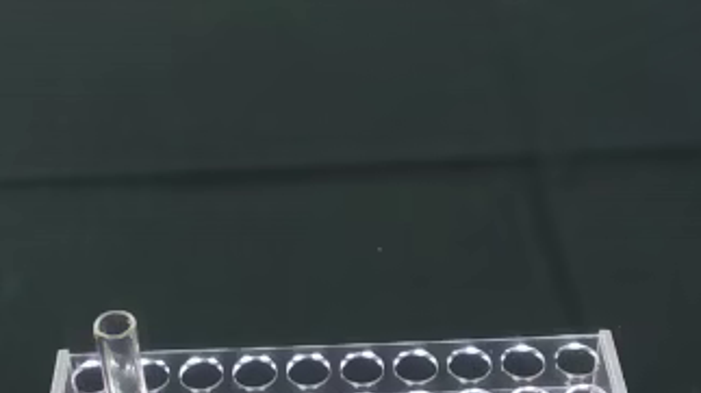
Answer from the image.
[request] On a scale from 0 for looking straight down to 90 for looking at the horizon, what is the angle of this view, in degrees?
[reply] 51 degrees
